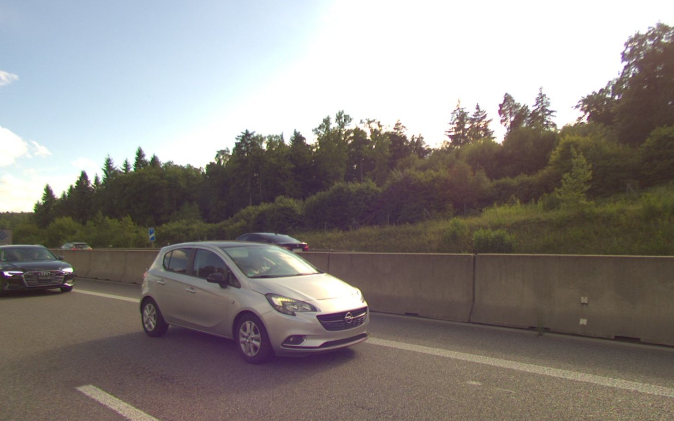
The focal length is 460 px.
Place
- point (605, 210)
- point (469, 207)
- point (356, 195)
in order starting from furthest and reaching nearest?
point (356, 195)
point (469, 207)
point (605, 210)

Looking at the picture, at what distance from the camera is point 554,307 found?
7.03m

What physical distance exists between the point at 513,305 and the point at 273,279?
162 inches

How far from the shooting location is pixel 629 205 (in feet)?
94.7

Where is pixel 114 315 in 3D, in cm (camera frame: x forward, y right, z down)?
(938, -457, 210)

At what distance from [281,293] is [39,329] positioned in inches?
207

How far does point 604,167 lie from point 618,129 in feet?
108

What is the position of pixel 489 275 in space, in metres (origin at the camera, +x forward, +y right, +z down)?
(7.80, 2.61, 1.09)

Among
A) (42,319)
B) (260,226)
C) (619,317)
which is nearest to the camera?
(619,317)

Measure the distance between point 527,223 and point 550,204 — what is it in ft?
18.2

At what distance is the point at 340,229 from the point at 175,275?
4202 cm

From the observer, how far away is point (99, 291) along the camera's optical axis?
1464 centimetres

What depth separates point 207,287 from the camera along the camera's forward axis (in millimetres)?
6066

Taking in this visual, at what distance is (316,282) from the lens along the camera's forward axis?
6.17 m

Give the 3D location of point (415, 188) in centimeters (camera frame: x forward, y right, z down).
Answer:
(4469, 767, -205)

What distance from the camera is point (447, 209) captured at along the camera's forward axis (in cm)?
4197

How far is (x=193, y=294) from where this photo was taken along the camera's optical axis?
623cm

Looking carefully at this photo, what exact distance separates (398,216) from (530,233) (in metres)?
17.0

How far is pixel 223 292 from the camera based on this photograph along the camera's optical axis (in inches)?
228

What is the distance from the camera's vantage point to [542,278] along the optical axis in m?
7.20

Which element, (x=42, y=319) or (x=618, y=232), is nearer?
(x=42, y=319)

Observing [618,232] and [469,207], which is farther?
[469,207]

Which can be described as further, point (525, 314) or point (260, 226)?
point (260, 226)
